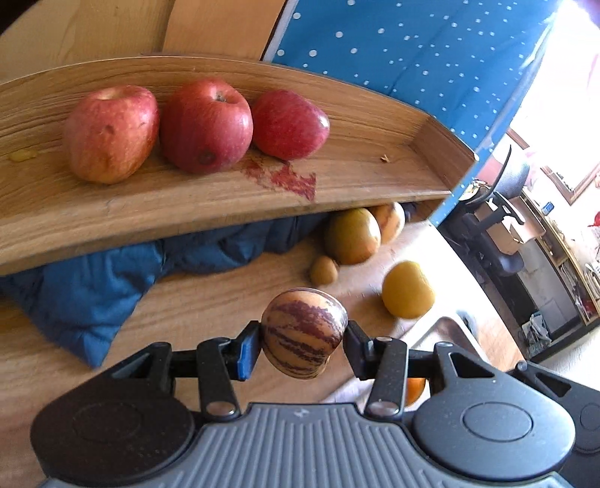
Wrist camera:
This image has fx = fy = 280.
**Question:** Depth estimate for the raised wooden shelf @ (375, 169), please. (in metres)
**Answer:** About 0.299 m.

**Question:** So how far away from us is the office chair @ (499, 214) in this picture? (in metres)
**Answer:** About 1.181 m.

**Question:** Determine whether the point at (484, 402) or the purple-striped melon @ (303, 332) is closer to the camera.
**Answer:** The point at (484, 402).

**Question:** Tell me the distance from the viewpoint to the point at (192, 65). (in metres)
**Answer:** About 0.163 m.

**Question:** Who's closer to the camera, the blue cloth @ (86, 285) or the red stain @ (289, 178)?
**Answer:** The blue cloth.

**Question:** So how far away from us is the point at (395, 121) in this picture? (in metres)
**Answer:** About 0.340 m.

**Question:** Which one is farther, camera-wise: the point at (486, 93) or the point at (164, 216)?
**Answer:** The point at (486, 93).

